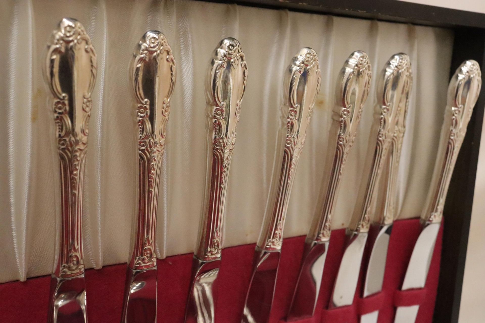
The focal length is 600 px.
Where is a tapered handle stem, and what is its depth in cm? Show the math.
Location: (71, 132)
Opposite edges: (67, 277), (71, 20)
Span in pixels = sqrt((71 - 67)**2 + (277 - 20)**2) = 257 px
True span ~ 9.8 cm
Depth = focal length * true span / span in pixels = 600 * 9.8 / 257 = 22.9 cm
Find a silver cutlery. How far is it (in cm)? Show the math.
Location: (369, 178)
Opposite edges: (340, 305), (398, 53)
Span in pixels = sqrt((398 - 340)**2 + (305 - 53)**2) = 259 px
True span ~ 13.0 cm
Depth = focal length * true span / span in pixels = 600 * 13.0 / 259 = 30.1 cm
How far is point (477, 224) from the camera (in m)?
0.36
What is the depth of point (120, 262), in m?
0.27
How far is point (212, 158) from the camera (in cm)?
25.8
